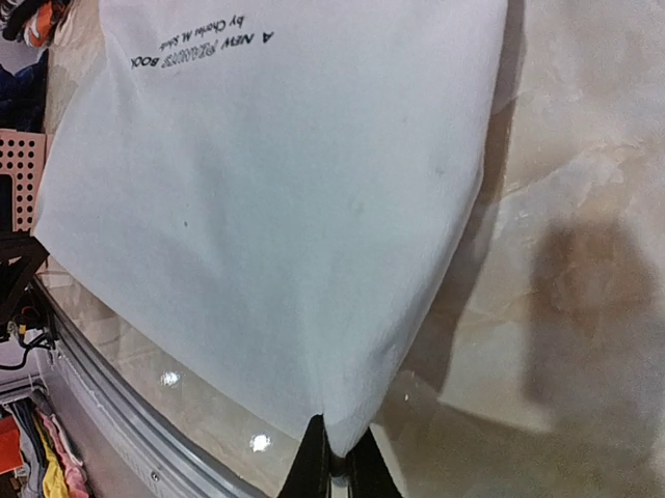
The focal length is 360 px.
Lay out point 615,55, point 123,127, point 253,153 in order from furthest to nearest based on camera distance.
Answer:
point 123,127 > point 253,153 > point 615,55

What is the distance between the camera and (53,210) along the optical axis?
0.17 metres

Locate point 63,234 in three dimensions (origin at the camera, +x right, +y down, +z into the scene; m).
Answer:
(-0.158, -0.007, 0.165)

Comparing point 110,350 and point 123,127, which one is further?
point 110,350

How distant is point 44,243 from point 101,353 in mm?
159

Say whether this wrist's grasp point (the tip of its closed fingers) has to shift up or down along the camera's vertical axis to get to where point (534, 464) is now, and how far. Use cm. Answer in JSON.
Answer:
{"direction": "down", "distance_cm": 2.2}

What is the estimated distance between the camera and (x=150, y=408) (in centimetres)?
23.4

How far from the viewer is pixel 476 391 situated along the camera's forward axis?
4.07 inches

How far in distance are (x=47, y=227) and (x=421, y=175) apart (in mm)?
216

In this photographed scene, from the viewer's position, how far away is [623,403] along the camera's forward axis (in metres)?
0.08

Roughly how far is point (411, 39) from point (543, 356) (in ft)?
0.34

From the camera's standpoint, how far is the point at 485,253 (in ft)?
0.33

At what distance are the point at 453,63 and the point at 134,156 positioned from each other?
157 mm

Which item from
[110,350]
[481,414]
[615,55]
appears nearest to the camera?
[615,55]

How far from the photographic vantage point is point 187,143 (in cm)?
14.2

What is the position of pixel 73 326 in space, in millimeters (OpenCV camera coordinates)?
(-309, 93, 335)

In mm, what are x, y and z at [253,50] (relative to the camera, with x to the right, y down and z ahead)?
(-32, -77, 122)

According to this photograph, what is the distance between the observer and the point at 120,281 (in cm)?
15.4

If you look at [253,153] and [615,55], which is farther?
[253,153]

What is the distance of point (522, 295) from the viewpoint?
0.308ft

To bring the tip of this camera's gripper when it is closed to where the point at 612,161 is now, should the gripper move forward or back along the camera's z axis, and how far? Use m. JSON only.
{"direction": "back", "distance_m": 0.018}

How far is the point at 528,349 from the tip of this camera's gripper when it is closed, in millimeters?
62

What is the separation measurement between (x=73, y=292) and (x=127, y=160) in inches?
9.81

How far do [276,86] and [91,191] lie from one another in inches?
5.09

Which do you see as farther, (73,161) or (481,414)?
(73,161)

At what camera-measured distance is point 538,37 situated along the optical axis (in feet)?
0.27

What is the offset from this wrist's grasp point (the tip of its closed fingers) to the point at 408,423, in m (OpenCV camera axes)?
(0.026, 0.012, 0.024)
